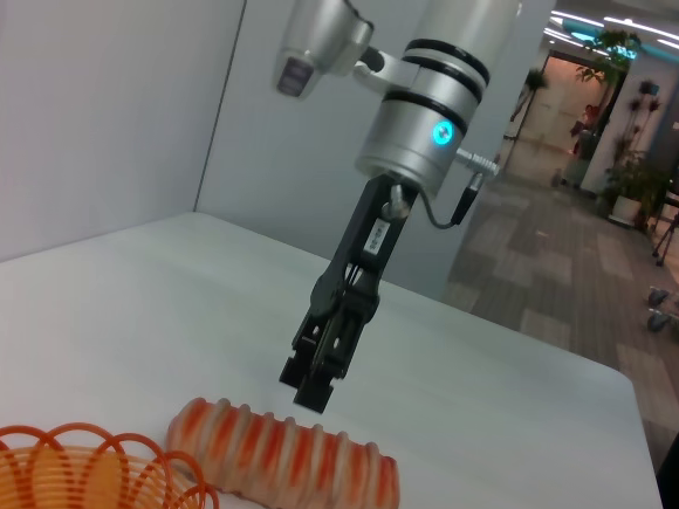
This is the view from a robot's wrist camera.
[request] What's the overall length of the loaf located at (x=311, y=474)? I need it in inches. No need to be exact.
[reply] 5 in
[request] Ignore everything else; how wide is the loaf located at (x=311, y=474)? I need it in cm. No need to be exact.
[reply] 5 cm
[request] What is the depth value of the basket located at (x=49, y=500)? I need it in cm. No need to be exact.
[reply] 34 cm
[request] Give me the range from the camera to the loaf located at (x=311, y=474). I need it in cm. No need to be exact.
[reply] 40 cm
